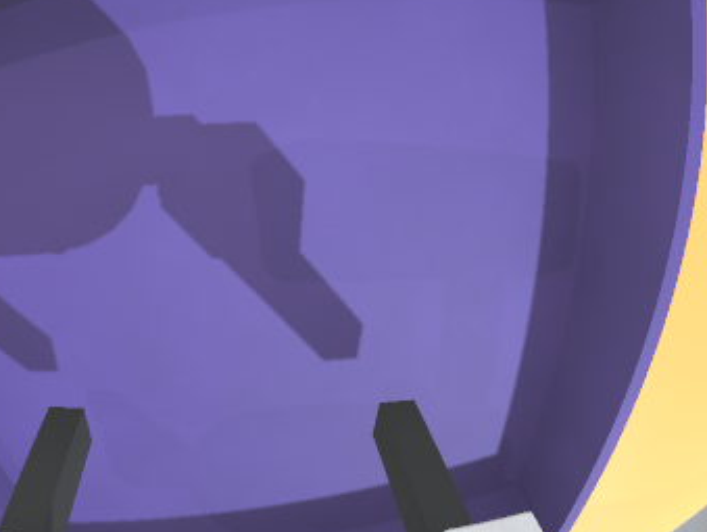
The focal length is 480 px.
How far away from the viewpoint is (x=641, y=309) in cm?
10.6

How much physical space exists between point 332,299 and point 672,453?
252 millimetres

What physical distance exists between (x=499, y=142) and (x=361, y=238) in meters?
0.040

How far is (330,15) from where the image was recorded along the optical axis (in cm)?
8.5

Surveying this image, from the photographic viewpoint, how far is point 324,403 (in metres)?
0.127

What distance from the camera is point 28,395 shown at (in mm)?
102

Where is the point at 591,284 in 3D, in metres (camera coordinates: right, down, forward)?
(0.068, 0.005, 0.125)

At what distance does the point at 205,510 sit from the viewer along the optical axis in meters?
0.137

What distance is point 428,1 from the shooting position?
8.9cm

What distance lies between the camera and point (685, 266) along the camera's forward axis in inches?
6.06

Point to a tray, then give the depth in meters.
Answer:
[245, 213], 0.098 meters

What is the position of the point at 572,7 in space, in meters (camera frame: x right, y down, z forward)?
(0.057, -0.061, 0.097)

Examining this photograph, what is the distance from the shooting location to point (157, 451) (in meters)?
0.121
